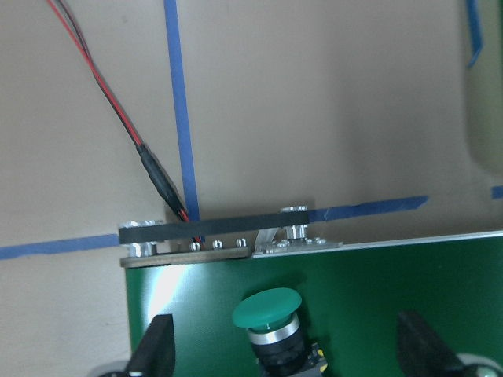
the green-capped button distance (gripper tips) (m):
0.052
